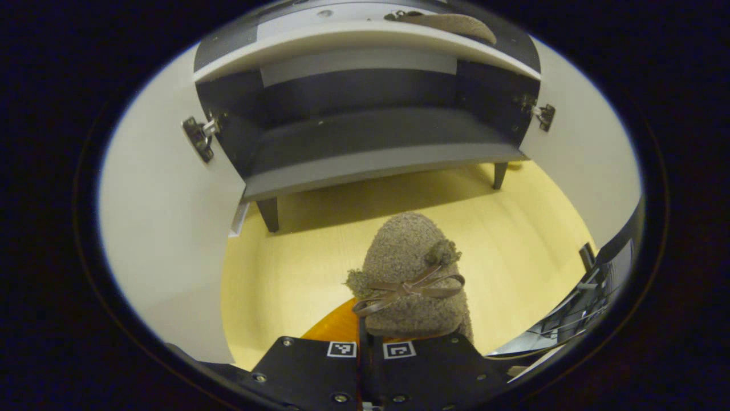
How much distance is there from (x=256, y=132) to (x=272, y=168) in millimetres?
133

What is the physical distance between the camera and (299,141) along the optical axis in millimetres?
258

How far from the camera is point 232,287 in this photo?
0.220 m

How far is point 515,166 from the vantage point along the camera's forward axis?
350 millimetres

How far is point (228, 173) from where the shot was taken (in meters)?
0.158

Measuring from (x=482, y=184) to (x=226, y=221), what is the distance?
438 millimetres

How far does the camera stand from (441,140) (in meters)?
0.236

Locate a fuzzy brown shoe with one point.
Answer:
(410,274)

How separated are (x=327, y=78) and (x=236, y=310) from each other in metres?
0.524

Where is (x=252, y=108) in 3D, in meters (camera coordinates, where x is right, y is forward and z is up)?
(-0.203, 0.233, 0.200)

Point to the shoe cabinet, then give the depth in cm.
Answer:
(365, 165), 20.1 cm

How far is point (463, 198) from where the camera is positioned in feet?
1.012

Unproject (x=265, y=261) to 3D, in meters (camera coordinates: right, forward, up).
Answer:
(-0.167, 0.258, -0.103)

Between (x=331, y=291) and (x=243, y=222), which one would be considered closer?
(x=331, y=291)

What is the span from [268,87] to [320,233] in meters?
0.369

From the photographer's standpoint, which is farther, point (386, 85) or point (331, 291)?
point (386, 85)

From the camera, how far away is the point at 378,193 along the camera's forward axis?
33.6cm

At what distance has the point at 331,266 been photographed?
0.250 meters

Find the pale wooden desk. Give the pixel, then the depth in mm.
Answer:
(274,285), 229 mm

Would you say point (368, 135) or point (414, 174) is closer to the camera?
point (368, 135)
